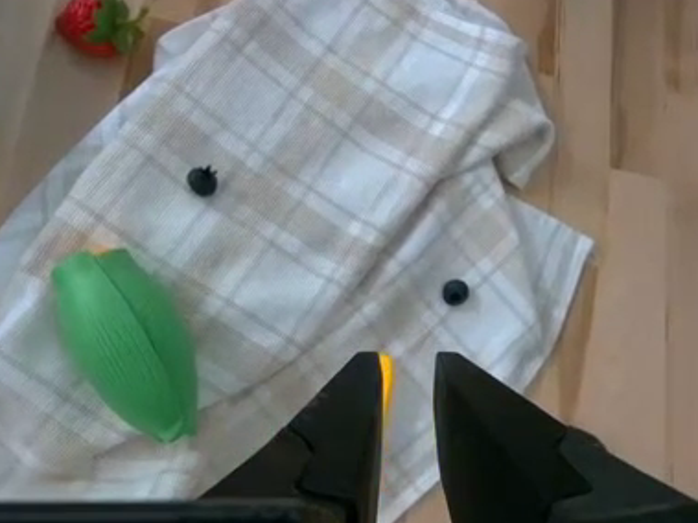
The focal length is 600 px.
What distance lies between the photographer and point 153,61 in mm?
338

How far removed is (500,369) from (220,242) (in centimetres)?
17.2

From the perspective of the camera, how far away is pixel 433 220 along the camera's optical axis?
0.35 m

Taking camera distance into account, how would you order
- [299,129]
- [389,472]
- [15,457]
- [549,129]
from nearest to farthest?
[15,457] < [389,472] < [299,129] < [549,129]

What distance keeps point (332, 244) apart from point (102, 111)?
0.14 m

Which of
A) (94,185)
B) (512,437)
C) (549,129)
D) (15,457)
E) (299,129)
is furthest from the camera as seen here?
(549,129)

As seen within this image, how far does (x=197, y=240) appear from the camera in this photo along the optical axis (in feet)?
0.98

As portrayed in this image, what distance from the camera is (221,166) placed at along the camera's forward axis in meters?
0.31

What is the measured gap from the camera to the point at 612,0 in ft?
1.41

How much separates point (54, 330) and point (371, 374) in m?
0.22

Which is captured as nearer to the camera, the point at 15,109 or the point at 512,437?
the point at 512,437

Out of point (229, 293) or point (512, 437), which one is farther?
point (229, 293)

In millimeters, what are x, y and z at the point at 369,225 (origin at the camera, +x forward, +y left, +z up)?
(329, -11, 20)

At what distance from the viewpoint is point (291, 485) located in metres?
0.06

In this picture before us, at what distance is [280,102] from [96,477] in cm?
20.9

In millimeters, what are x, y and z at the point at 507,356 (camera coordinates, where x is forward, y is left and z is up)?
(342, -92, -55)

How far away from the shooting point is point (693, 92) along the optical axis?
42.9 centimetres

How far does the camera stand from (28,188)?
30.9 cm

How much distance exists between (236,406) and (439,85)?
0.707ft

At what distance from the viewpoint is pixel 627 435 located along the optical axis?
14.04 inches

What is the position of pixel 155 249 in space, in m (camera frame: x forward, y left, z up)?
(0.289, 0.093, 0.006)

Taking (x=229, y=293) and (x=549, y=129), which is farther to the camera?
(x=549, y=129)

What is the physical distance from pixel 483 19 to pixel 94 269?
27.7 centimetres
